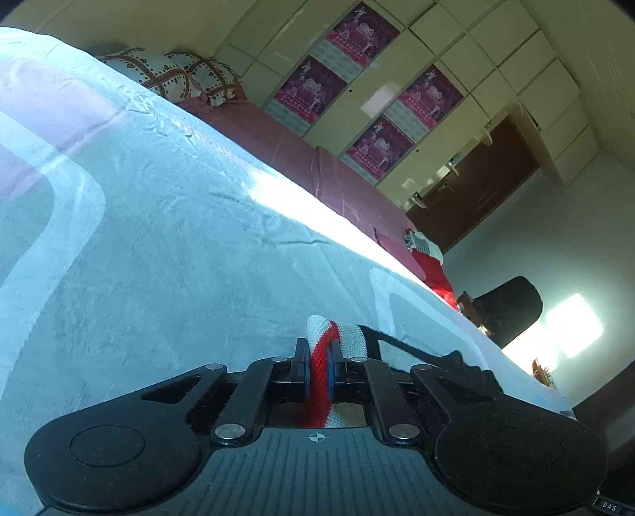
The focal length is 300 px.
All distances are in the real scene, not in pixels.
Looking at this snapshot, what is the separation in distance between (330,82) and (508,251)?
251.7 centimetres

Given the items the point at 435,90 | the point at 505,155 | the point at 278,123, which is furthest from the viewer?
the point at 505,155

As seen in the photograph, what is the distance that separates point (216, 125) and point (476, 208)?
3.126 meters

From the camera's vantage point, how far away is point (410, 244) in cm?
147.3

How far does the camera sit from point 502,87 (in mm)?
1833

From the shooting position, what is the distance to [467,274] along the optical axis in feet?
10.565

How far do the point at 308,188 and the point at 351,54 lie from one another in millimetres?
1447

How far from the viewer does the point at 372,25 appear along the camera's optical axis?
160.0cm

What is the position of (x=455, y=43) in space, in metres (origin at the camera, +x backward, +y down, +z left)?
(-1.637, -1.832, -1.070)

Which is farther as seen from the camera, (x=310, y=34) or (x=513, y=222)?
(x=513, y=222)

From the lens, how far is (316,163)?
1.463m

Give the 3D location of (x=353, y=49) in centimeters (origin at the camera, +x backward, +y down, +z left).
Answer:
(-173.3, -167.0, -23.9)

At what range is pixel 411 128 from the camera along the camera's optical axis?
2.152 m

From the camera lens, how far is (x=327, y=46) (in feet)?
5.643

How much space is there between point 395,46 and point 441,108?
0.644 metres

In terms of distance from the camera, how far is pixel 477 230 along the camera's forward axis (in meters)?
3.311

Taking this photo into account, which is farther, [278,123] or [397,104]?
[397,104]
